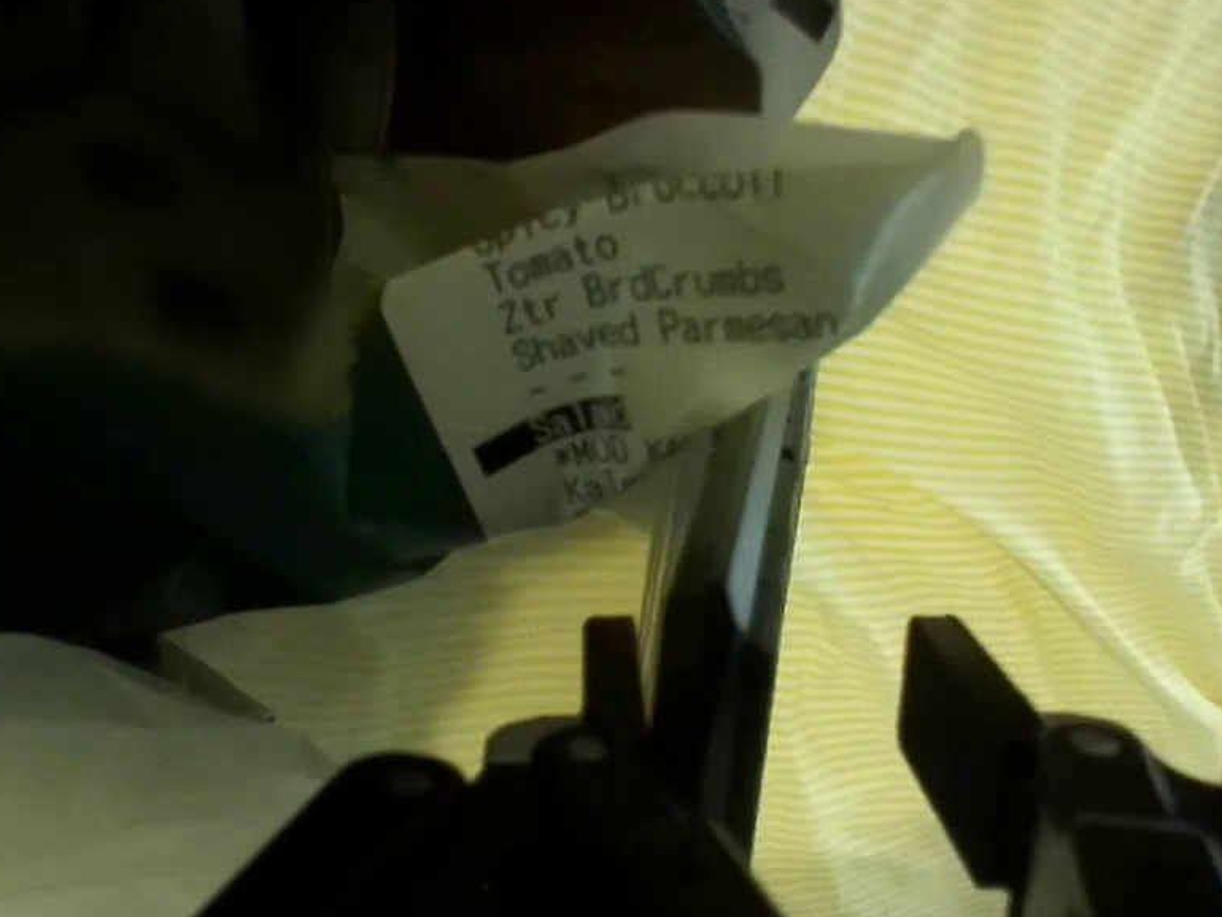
**Question:** Judging from the image, how far is the curled white paper slip at x=596, y=332 from the yellow sheet at x=1195, y=431? Tell me briefly.
**Answer:** Approximately 65.8 cm.

**Question:** Do you know how wide the curled white paper slip at x=596, y=332 is? Tell me briefly.
**Answer:** Something like 3.9 cm.

**Question:** What's the span of the curled white paper slip at x=596, y=332 along its longest direction? Tell me briefly.
**Answer:** 6.4 cm or so.

